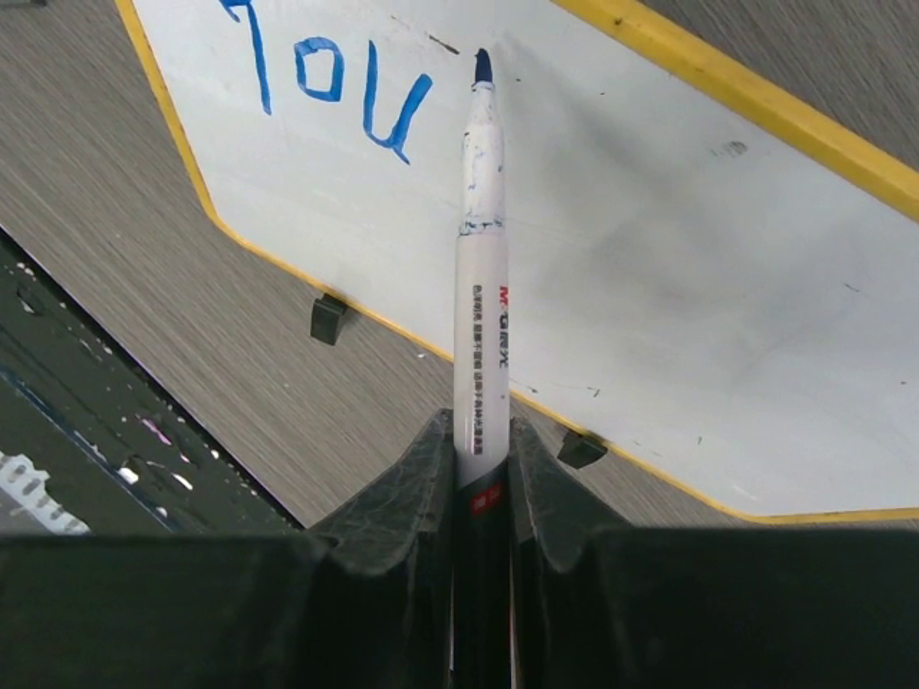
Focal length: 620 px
- In a left-to-right mirrored copy of this picture, which half holds the part of the whiteboard at <791, 352>: left or right?
- Left.
- Which side of the frame should the arm head for if it wants to touch the whiteboard at <791, 352>: right or left?
- Right.
